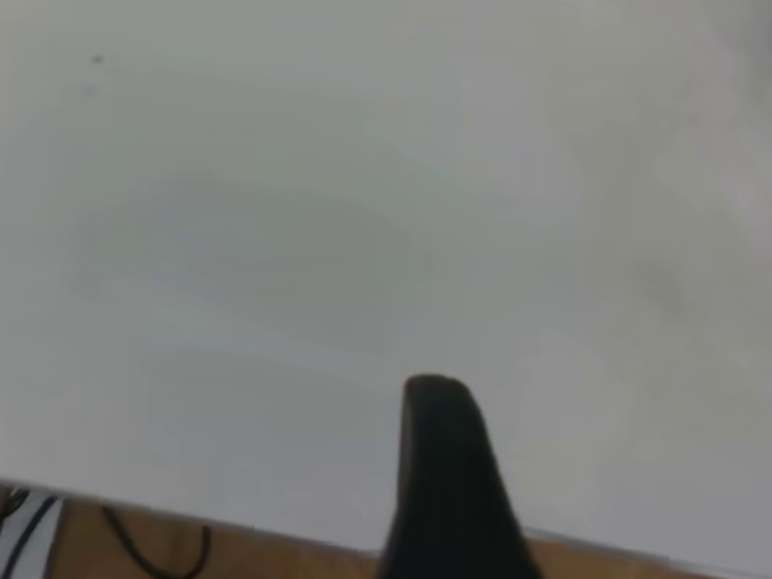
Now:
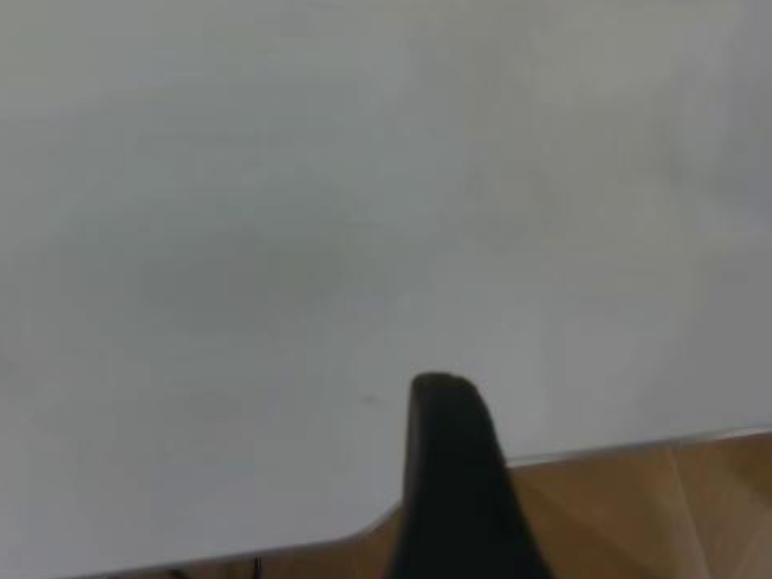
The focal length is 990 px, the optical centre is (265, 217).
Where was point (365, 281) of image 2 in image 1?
[458, 314]
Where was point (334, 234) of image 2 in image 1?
[441, 260]
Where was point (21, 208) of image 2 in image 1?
[152, 137]
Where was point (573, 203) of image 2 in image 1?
[681, 307]
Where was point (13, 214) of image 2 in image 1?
[143, 140]
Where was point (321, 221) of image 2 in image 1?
[433, 243]
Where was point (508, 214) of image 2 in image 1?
[615, 297]
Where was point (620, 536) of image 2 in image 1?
out of view
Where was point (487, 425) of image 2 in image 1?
on the gripper
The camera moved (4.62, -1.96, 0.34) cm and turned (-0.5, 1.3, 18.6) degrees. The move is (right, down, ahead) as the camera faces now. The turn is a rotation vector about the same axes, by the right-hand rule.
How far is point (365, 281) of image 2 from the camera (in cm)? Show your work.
Same point in image 1: (458, 314)
Lens distortion: small
Without the rotation = (458, 314) rotated by (0.5, -1.3, -18.6) degrees = (454, 242)
Parallax in x = 454 - 365 = 89 px
Pixels from centre = 454 - 265 = 189 px
Depth = (focal length · move right - pixels from centre · move ahead) / parallax = (990 · 4.62 - 189 · 0.34) / 89 = (4573.8 - 64.26) / 89 = 4509.54 / 89 = 50.7 cm
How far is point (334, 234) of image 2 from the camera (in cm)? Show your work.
Same point in image 1: (441, 260)
Lens distortion: small
Without the rotation = (441, 260) rotated by (0.5, -1.3, -18.6) degrees = (421, 197)
Parallax in x = 421 - 334 = 87 px
Pixels from centre = 421 - 265 = 156 px
Depth = (focal length · move right - pixels from centre · move ahead) / parallax = (990 · 4.62 - 156 · 0.34) / 87 = (4573.8 - 53.04) / 87 = 4520.76 / 87 = 52.0 cm
